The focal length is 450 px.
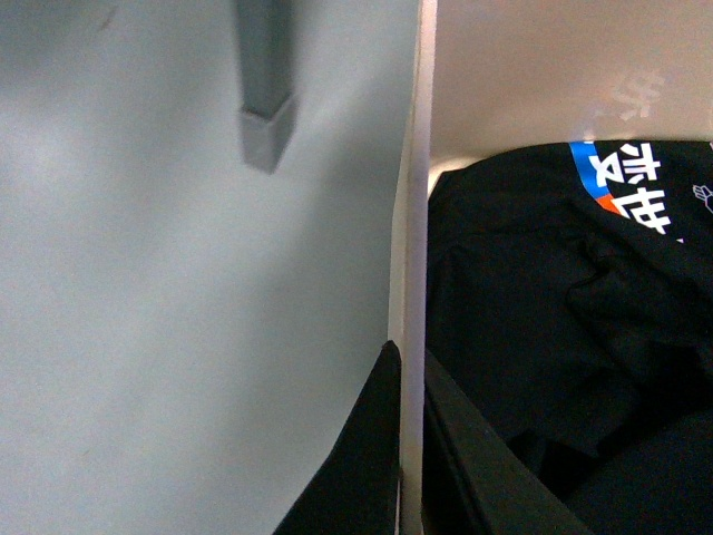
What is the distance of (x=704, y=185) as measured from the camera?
0.248 m

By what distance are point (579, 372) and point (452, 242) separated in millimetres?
99

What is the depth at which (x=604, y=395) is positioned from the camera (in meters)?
0.239

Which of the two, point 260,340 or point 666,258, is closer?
point 666,258

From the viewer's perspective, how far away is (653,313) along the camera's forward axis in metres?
0.241

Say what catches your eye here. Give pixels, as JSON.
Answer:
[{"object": "hamper", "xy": [414, 223]}]

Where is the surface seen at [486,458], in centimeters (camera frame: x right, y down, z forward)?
(1.9, 2.7, 6.5)

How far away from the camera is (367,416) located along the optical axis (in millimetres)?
72

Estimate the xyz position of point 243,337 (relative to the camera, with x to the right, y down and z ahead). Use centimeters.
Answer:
(-9.0, 5.1, 35.6)

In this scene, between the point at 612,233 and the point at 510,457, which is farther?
the point at 612,233

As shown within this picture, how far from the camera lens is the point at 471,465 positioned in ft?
0.209

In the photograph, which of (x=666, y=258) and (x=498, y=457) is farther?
(x=666, y=258)

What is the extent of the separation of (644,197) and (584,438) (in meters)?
0.138

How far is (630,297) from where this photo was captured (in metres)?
0.241

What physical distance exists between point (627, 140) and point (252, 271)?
27.7cm

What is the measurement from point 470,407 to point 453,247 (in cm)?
17.8

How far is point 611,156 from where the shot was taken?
0.252 metres

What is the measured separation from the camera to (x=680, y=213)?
0.247m
